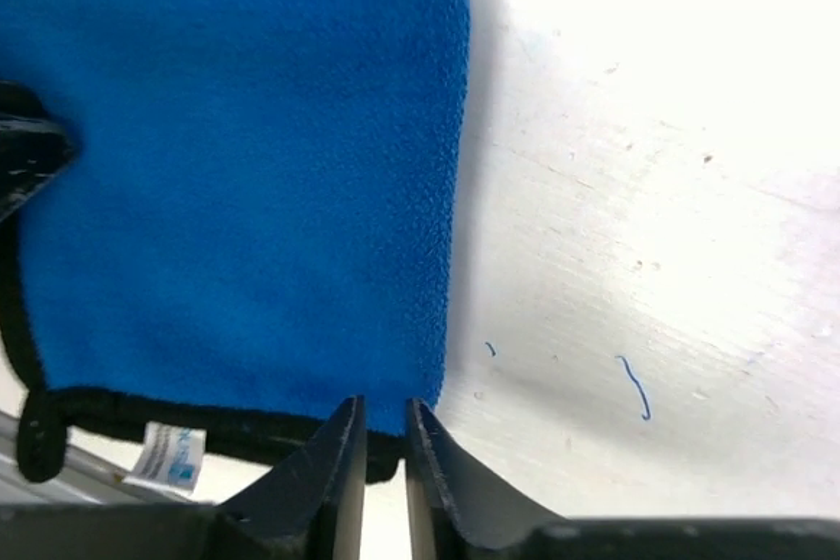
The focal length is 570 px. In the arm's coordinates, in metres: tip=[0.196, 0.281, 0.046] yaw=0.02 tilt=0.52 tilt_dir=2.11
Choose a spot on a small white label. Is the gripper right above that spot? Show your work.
Small white label: pixel (169, 460)
Spot straight below the gripper: (409, 365)
Error right in the image ≈ -0.076 m
Error up in the image ≈ -0.034 m
Image right, in the arm's axes = (cos(yaw), sin(yaw)) = (cos(0.02), sin(0.02)) = (1.000, 0.020)
Image up, in the arm's axes = (-sin(yaw), cos(yaw)) = (-0.020, 1.000)
Move = error right × image right + error up × image up = -0.076 × (1.000, 0.020) + (-0.034) × (-0.020, 1.000) = (-0.075, -0.036) m
Goal = tip + move = (0.196, 0.281) + (-0.075, -0.036) = (0.121, 0.245) m
Distance to move = √((-0.075)² + (-0.036)²) = 0.083 m
Lined up (within 0.02 m)? 0.083 ≥ 0.02, so no
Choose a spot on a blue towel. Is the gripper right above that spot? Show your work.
Blue towel: pixel (240, 243)
Spot straight below the gripper: (409, 365)
Error right in the image ≈ -0.050 m
Error up in the image ≈ 0.036 m
Image right, in the arm's axes = (cos(yaw), sin(yaw)) = (cos(0.02), sin(0.02)) = (1.000, 0.020)
Image up, in the arm's axes = (-sin(yaw), cos(yaw)) = (-0.020, 1.000)
Move = error right × image right + error up × image up = -0.050 × (1.000, 0.020) + 0.036 × (-0.020, 1.000) = (-0.051, 0.035) m
Goal = tip + move = (0.196, 0.281) + (-0.051, 0.035) = (0.145, 0.316) m
Distance to move = √((-0.051)² + 0.035²) = 0.062 m
Lined up (within 0.02 m)? 0.062 ≥ 0.02, so no
